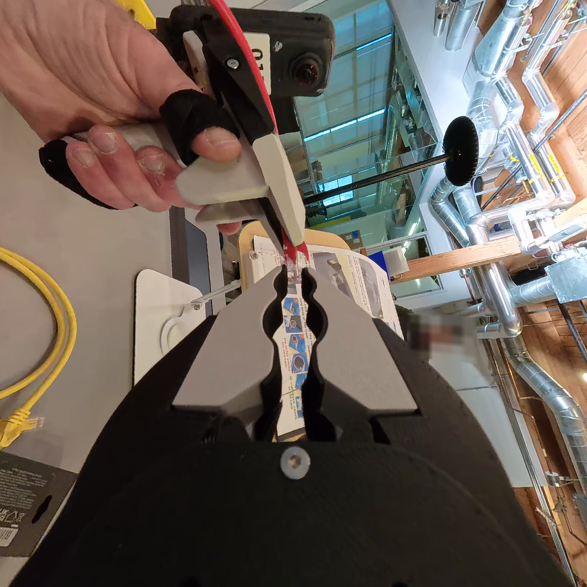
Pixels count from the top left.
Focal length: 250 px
Query: How far does the spot at [389, 52] lie from the point of view of this shot, in centimeters? No need to be exact. Reply in plain English.
Result: The spot at [389, 52] is at a depth of 456 cm.
Query: Ranking the spot at [362, 9] and the grey table @ [95, 238] by distance from the camera, which comes out farther? Reply in plain English.
Result: Comparing the grey table @ [95, 238] and the spot at [362, 9], the more distant object is the spot at [362, 9].
Query: Given the black box @ [22, 495] and the spot at [39, 228], return the one farther from the camera. Reply in plain English.
Result: From the camera's viewpoint, the farther of the black box @ [22, 495] and the spot at [39, 228] is the spot at [39, 228].
Query: Can you tell me whether the spot at [531, 66] or the spot at [191, 101] is closer to the camera? Reply in plain English.
Result: Looking at the spot at [531, 66] and the spot at [191, 101], what sits nearer the lens is the spot at [191, 101].
Query: Looking at this photo, what's the depth of the spot at [506, 56], in centimeters? No need to be exact. Reply in plain English.
Result: The estimated depth of the spot at [506, 56] from the camera is 220 cm.
Query: What distance is there between the grey table @ [95, 238] and the black box @ [22, 495], in centimeters? No need to be exact. Reply in plain English.
Result: The actual distance between the grey table @ [95, 238] and the black box @ [22, 495] is close to 27 cm.
Query: Let me know the depth of the spot at [94, 81]. (in centimeters) No need to be exact. Reply in plain English.
Result: From the viewpoint of this photo, the spot at [94, 81] is 12 cm away.
